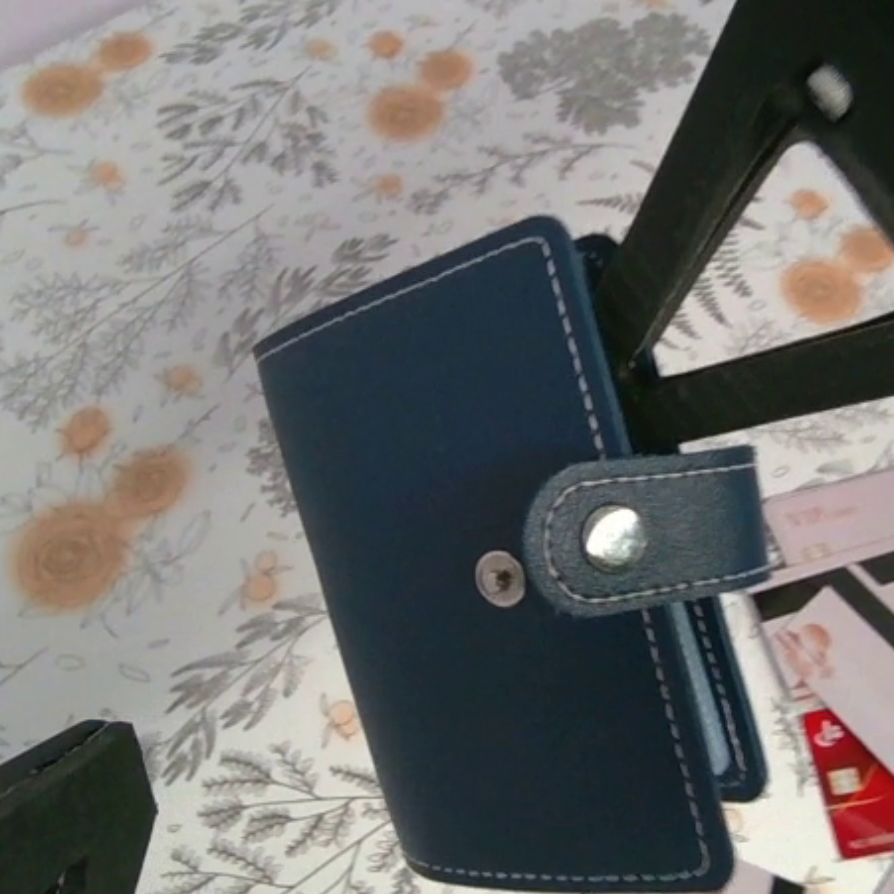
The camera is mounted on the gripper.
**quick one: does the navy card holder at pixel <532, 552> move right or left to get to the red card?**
Right.

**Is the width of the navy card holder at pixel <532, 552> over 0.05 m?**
Yes.

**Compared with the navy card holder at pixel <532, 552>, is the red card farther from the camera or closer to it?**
Farther.

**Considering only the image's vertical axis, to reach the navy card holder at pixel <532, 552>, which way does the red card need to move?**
Up.

